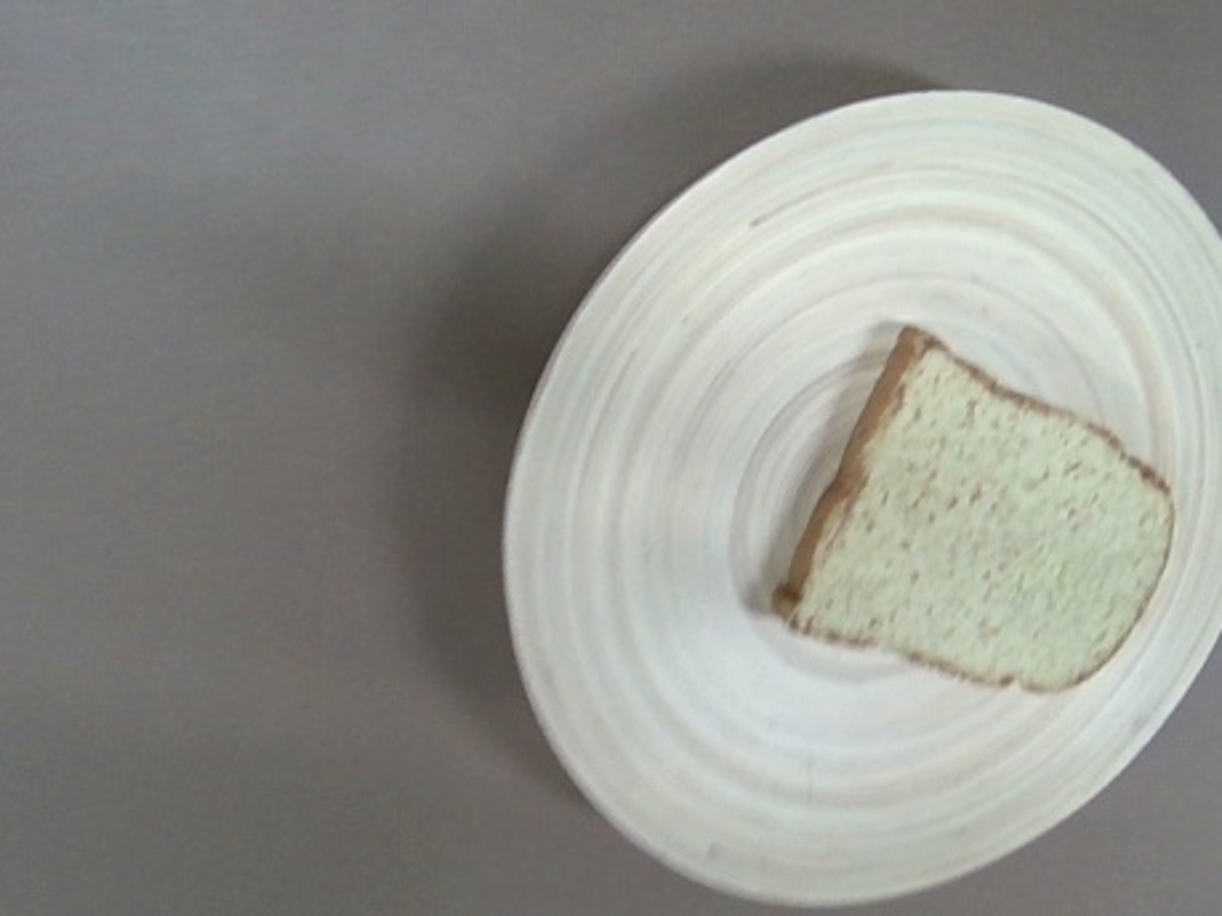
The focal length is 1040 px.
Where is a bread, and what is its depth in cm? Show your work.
Location: (983, 541)
Endpoints: (928, 664), (1053, 408)
Size in pixels = √((1053 - 928)² + (664 - 408)²) = 285 px
Actual size ≈ 11.0 cm
Depth = focal length × actual size / size in pixels = 1040 × 11.0 / 285 = 40.1 cm
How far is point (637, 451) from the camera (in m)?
0.352
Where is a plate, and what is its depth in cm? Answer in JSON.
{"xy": [789, 768], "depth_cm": 42.5}
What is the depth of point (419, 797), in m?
0.398
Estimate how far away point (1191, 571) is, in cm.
43.8
